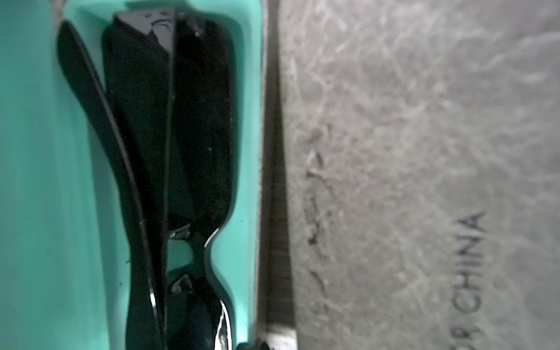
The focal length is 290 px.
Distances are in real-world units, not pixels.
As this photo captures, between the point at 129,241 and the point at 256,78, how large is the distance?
0.223ft

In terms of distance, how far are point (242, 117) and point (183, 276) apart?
0.056 m

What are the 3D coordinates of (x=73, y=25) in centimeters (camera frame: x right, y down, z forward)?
(-7.0, -4.7, 9.6)

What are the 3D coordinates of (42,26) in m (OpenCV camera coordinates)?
(-0.086, -0.050, 0.102)

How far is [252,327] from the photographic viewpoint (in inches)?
3.68

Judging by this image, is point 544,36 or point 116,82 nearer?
point 544,36

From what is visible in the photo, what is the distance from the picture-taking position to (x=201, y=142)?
92 millimetres

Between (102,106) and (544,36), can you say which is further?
(102,106)

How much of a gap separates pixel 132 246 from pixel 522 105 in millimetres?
110

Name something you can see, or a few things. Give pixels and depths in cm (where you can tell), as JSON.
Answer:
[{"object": "grey closed case", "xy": [487, 132], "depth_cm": 5.6}, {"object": "glasses case", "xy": [246, 155]}]

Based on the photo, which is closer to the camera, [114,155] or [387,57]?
[387,57]

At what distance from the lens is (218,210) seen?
0.096 m

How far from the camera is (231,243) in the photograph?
9.9cm

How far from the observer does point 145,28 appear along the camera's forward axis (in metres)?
0.089

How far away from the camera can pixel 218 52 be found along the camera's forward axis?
89mm

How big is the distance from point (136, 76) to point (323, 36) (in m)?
0.061

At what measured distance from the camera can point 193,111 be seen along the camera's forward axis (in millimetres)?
90

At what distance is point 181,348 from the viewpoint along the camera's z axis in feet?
0.330
